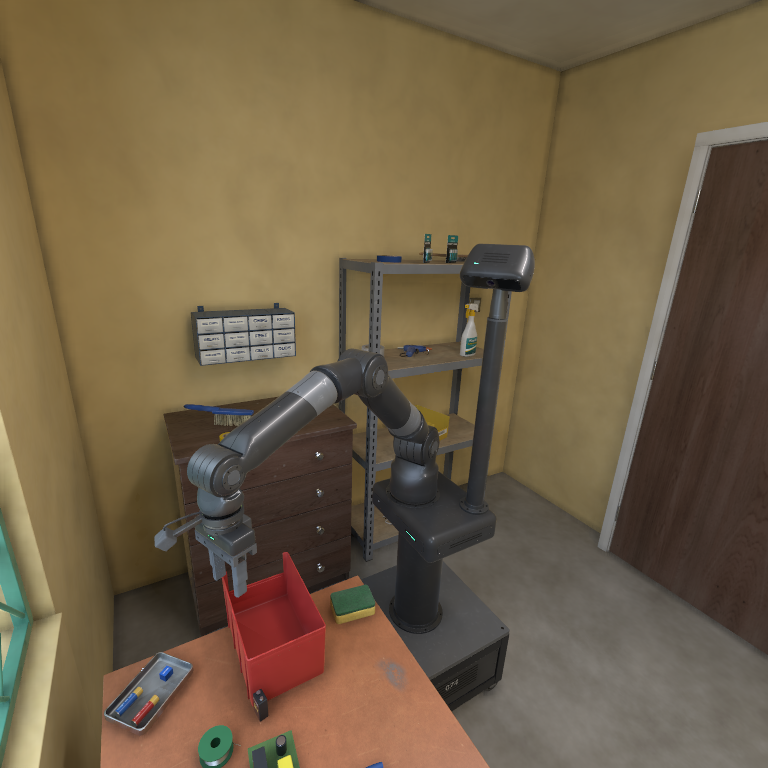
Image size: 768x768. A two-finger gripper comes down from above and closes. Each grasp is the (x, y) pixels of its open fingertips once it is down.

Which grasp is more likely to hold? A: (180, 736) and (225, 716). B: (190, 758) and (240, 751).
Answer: B

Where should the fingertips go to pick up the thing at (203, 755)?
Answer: [[192, 761], [239, 739]]

